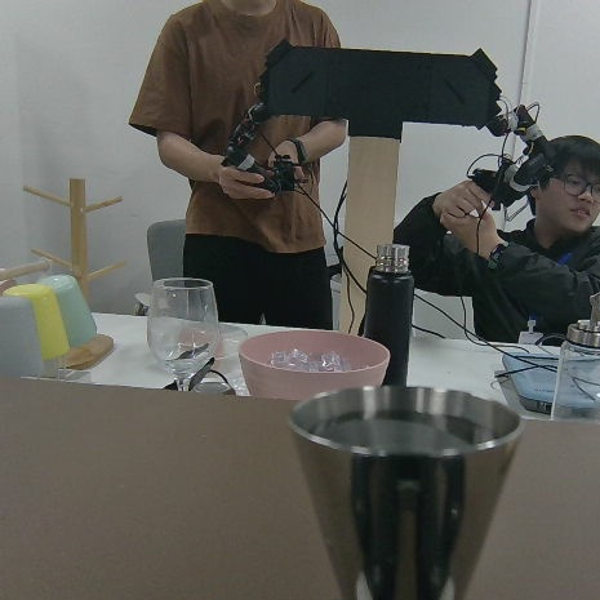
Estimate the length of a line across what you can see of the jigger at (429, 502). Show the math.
Physical span ≈ 6.7 cm
Endpoints: (312, 502), (497, 502)
Span in pixels = 497 - 312 = 185 px
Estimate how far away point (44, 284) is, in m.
0.762
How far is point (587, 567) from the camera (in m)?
0.351
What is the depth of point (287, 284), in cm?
158.0
